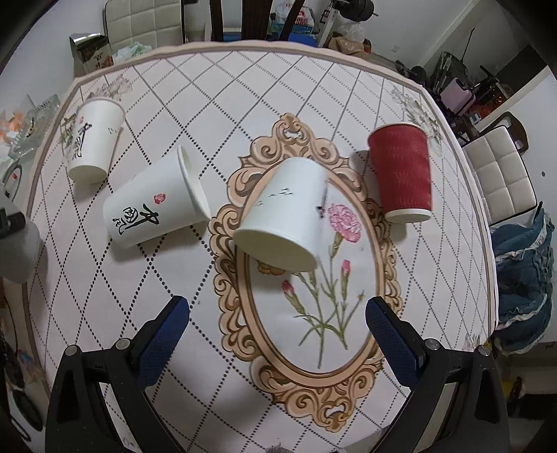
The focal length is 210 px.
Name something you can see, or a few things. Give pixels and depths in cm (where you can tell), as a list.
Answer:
- round table [434,278]: 24.6 cm
- doorway [494,59]
- toppled white cup [281,215]: 14.9 cm
- cream tufted chair [142,24]
- ornate oval floral medallion [314,278]: 21.2 cm

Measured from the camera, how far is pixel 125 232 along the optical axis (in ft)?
0.475

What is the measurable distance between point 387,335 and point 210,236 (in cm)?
17.2

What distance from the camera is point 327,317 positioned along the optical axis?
205mm

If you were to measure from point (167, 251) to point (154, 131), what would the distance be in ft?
0.509

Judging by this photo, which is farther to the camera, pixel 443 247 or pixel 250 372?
pixel 443 247

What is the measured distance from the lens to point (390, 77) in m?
0.358

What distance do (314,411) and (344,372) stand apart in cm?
5.8

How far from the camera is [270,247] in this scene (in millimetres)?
163

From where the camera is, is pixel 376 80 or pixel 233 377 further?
pixel 376 80

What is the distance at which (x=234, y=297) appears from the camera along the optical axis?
0.635 feet

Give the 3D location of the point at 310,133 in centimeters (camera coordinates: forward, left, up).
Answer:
(25.4, -4.3, 13.3)

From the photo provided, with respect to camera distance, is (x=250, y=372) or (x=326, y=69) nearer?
(x=250, y=372)

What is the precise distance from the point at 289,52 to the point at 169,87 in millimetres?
236

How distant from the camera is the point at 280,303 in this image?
200 millimetres

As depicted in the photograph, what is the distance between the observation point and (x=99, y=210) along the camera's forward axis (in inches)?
7.11

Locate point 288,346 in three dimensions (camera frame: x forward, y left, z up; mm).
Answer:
(191, -11, -107)

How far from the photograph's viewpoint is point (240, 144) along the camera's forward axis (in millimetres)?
231
